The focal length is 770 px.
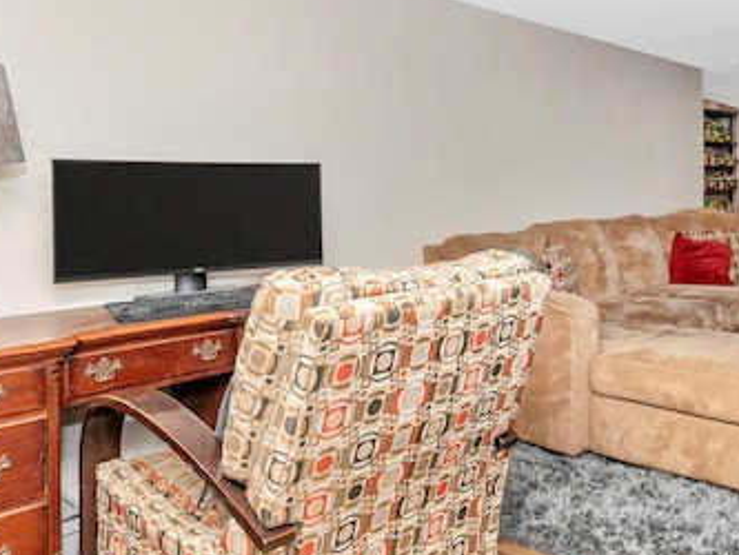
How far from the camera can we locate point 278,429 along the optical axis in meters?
1.44

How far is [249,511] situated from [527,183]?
11.3 ft

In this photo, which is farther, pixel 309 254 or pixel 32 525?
pixel 309 254

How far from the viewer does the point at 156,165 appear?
282 cm

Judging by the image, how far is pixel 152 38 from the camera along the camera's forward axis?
3.01m

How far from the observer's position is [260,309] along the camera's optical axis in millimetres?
1406

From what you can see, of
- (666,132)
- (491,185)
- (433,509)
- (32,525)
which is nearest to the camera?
(433,509)

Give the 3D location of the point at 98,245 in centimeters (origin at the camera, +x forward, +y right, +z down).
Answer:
(274, -87, -11)

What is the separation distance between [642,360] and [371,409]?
1834 millimetres

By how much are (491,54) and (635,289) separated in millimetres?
1757

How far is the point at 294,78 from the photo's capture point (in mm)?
3439

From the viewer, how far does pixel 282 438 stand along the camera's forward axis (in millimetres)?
1434

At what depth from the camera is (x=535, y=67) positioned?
4.58 metres

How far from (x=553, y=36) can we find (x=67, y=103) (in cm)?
300

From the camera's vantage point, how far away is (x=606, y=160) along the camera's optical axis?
17.2 ft

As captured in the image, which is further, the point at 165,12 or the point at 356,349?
the point at 165,12

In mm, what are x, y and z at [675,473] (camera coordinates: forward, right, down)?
(2875, 1175, 757)

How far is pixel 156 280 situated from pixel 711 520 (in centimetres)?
218

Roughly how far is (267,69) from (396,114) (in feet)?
2.45

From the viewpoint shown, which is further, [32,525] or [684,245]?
[684,245]

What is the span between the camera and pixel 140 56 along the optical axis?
2.99 m

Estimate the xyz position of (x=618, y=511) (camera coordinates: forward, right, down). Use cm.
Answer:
(264, 87, 81)

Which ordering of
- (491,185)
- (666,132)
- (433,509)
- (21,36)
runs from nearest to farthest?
(433,509), (21,36), (491,185), (666,132)
